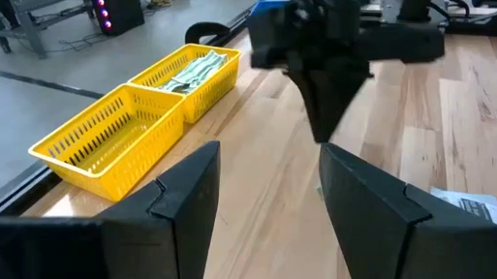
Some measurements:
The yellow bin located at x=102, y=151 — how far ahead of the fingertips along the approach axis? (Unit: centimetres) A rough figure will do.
about 27 cm
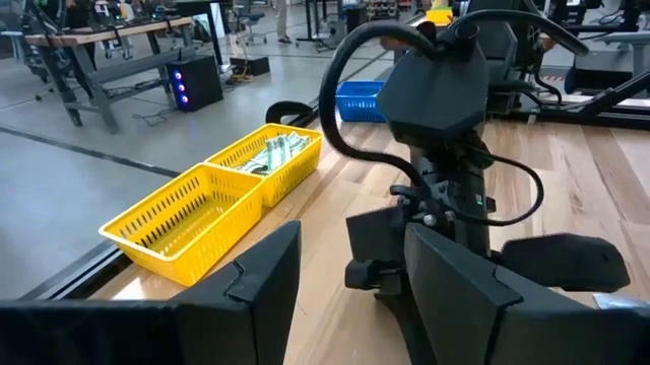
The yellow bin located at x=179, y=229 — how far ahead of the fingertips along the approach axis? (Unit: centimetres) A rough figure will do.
about 28 cm
